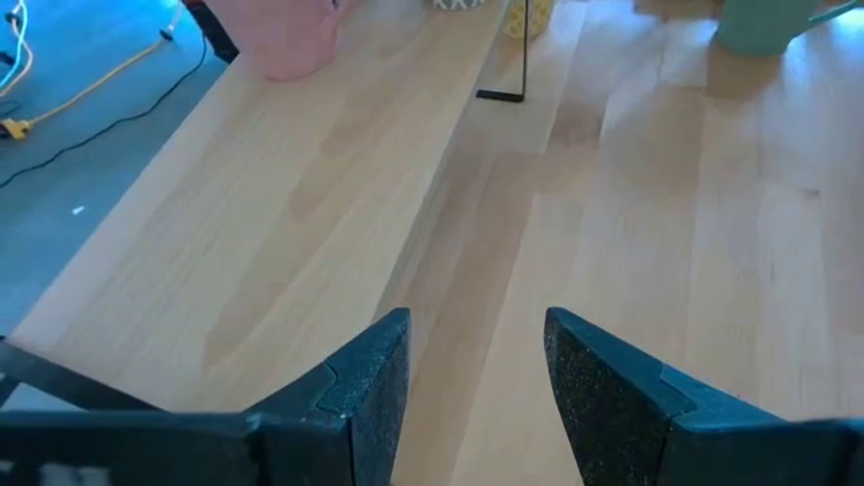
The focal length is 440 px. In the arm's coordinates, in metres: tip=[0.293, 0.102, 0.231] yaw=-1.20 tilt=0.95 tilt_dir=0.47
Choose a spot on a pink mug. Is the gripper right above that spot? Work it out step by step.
Pink mug: at (284, 31)
Where the gripper would land: (497, 465)
Offset right in the image ~ -0.115 m
Offset up in the image ~ 0.228 m
Image right, in the arm's axes = (cos(yaw), sin(yaw)) = (cos(-1.20), sin(-1.20)) = (0.362, -0.932)
Image up, in the arm's axes = (-sin(yaw), cos(yaw)) = (0.932, 0.362)
Move = offset right * image right + offset up * image up = -0.115 * (0.362, -0.932) + 0.228 * (0.932, 0.362) = (0.171, 0.190) m
New position = tip + move = (0.293, 0.102) + (0.171, 0.190) = (0.464, 0.292) m
Distance to move = sqrt(0.171**2 + 0.190**2) = 0.256 m
Lined up (within 0.02 m)? 0.256 >= 0.02, so no
